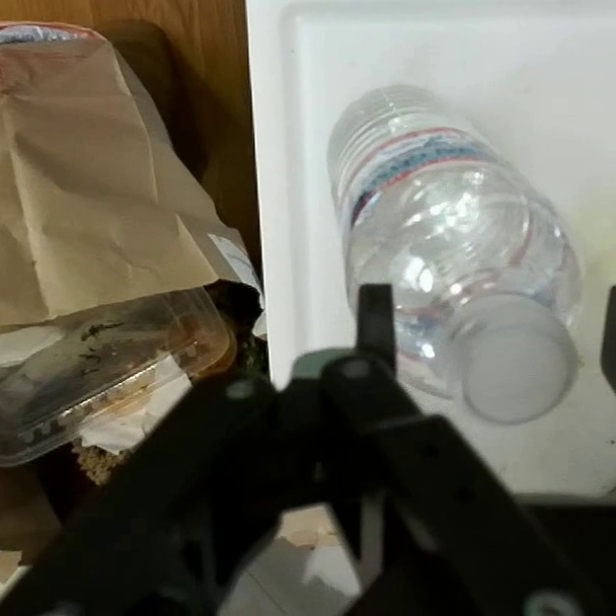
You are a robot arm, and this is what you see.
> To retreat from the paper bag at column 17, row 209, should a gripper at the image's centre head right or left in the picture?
right
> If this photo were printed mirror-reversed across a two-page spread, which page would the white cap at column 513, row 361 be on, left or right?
left
